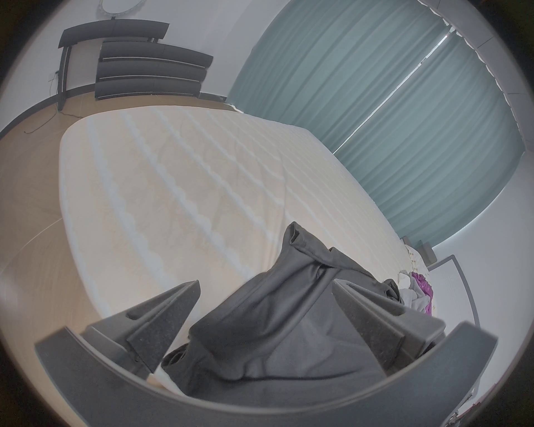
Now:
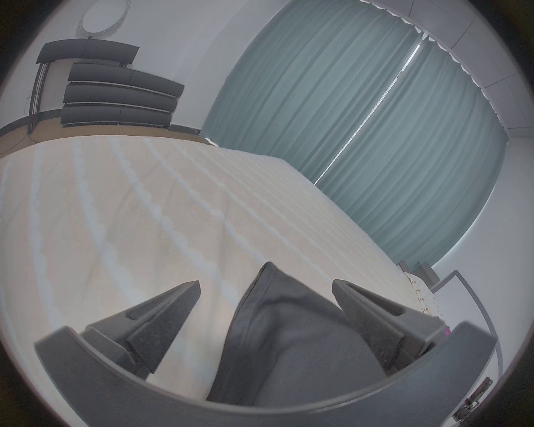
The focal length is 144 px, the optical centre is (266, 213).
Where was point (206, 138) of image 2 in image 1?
[232, 105]
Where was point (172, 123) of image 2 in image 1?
[201, 91]
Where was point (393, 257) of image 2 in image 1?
[399, 230]
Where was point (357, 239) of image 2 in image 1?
[364, 199]
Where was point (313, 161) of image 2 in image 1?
[335, 132]
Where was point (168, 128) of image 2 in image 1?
[198, 96]
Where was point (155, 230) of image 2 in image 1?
[256, 161]
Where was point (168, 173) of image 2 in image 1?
[248, 135]
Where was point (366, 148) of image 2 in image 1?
[385, 125]
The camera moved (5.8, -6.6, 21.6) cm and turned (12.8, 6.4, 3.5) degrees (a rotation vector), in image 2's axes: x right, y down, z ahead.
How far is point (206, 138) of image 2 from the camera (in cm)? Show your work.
In image 1: (232, 105)
Lens distortion: too large to triangulate
Estimated depth: about 171.0 cm
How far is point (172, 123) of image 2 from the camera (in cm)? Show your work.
In image 1: (201, 91)
Lens distortion: too large to triangulate
Estimated depth: about 134.1 cm
